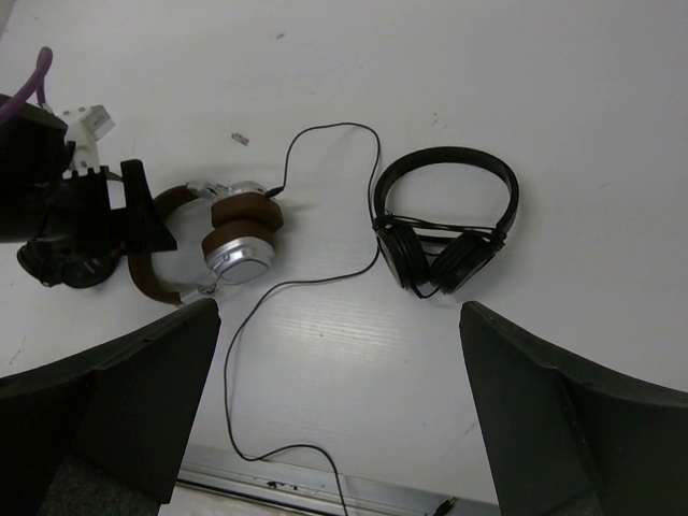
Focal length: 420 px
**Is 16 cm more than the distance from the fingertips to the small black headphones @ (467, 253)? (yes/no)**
no

